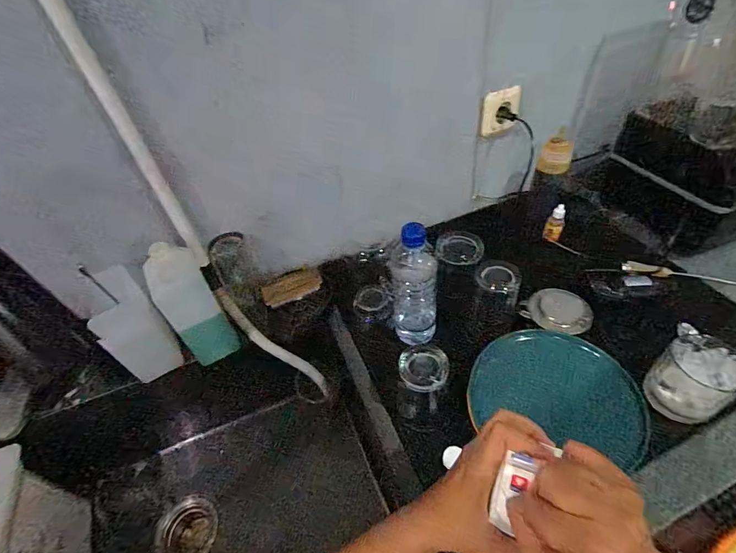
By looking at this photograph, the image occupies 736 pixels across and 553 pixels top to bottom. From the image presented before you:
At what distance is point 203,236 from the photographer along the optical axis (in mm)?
637

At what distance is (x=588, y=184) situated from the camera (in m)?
0.84

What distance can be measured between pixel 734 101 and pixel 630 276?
317 mm

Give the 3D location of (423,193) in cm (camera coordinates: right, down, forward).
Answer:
(12.3, -18.2, 83.3)

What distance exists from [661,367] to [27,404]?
916 millimetres

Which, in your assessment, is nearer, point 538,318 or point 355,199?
point 538,318

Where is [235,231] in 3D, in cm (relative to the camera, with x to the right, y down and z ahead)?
(-22.8, -7.7, 65.6)

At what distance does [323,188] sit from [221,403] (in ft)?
1.56

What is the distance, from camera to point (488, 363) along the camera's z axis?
510 millimetres

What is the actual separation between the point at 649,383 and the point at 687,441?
0.08 meters

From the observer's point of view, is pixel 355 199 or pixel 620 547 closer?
pixel 620 547

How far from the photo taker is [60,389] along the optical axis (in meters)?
0.61

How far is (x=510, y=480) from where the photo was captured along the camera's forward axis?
27.9 cm

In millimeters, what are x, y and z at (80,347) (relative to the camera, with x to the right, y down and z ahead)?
(-449, 112, 601)

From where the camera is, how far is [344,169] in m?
0.76

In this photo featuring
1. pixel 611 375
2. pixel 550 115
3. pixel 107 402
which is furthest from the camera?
pixel 550 115

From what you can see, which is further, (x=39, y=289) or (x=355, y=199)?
(x=355, y=199)

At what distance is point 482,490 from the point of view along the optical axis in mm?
297

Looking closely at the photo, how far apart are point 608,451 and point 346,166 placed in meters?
0.63

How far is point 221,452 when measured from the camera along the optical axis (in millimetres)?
756

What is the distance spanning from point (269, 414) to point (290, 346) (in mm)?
167

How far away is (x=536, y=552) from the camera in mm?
236

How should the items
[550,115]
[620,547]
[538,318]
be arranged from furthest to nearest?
[550,115], [538,318], [620,547]
